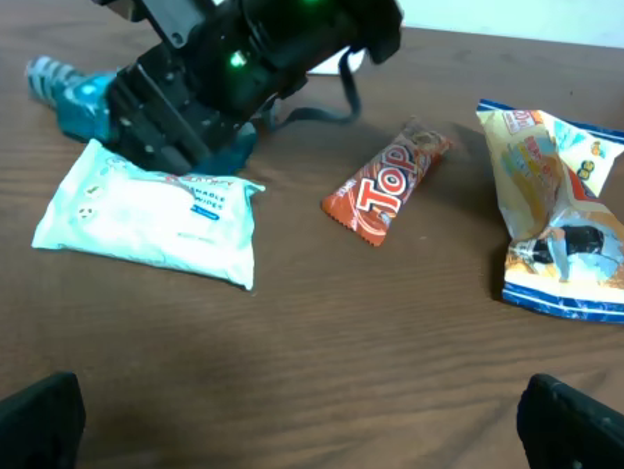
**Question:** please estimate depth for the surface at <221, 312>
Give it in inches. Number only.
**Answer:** 10.4

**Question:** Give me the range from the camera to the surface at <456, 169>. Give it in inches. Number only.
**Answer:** 17.1

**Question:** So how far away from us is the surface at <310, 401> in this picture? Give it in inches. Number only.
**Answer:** 9.5

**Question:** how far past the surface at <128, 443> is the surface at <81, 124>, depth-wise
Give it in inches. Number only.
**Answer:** 4.6

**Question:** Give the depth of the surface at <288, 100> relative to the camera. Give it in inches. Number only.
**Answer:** 17.7

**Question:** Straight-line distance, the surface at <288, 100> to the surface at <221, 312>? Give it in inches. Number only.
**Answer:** 10.2

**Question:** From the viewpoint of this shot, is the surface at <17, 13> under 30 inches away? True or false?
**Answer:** True

